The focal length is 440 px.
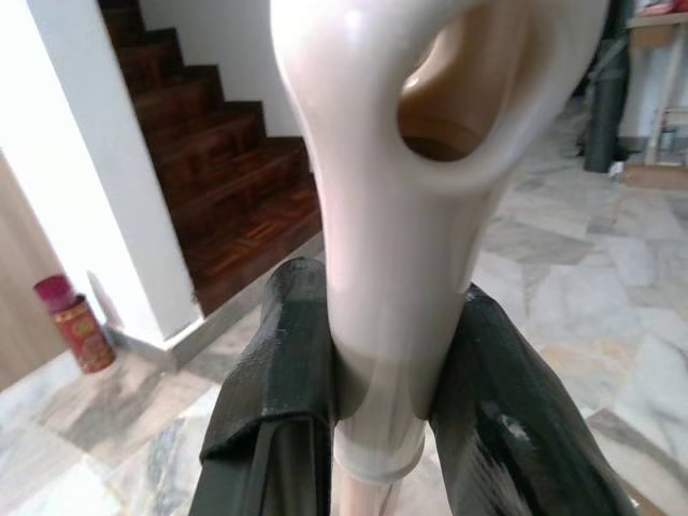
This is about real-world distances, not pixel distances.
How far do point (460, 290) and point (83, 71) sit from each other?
3.512 ft

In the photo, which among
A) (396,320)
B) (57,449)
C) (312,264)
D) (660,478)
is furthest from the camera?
(57,449)

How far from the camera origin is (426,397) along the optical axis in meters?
0.078

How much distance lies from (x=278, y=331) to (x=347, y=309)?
1.3 cm

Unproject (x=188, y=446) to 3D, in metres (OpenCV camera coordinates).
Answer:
(-0.369, 0.448, 1.019)

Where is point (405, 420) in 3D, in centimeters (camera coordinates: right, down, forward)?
(1.1, 3.1, 8.2)

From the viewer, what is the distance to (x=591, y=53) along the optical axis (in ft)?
0.211

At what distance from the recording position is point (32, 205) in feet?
3.991

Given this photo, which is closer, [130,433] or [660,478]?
[660,478]

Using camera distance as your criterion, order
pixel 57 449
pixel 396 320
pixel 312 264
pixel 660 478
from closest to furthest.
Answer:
1. pixel 396 320
2. pixel 312 264
3. pixel 660 478
4. pixel 57 449

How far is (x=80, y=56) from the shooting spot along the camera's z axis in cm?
88.6

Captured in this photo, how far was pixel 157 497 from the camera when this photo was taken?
3.024 feet

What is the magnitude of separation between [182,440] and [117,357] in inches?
17.43

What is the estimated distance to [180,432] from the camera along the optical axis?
1055mm

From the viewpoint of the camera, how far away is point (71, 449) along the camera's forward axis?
3.444 feet

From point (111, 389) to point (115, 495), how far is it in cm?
35.1

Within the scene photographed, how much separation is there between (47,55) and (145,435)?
2.826 feet

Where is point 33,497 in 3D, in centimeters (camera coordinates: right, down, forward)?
(-68.4, 53.0, 95.6)

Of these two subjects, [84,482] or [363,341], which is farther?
[84,482]

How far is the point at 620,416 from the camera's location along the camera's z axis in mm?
942

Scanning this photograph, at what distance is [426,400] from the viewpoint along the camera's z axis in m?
0.079

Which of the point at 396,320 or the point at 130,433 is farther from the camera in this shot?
the point at 130,433

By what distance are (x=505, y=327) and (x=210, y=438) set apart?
48 mm
